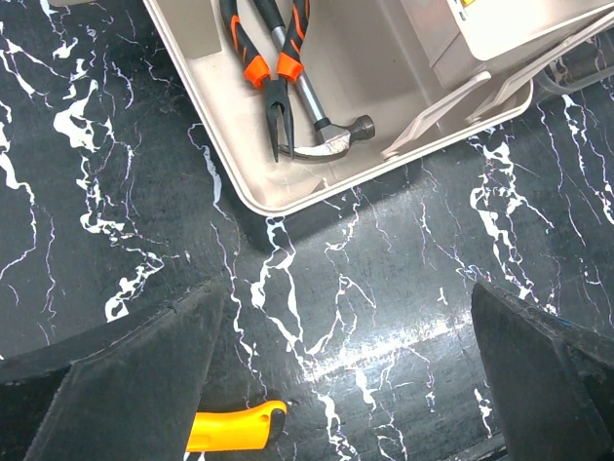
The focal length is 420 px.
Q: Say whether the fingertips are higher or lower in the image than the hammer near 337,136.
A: lower
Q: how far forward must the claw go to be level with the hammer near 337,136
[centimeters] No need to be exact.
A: roughly 21 cm
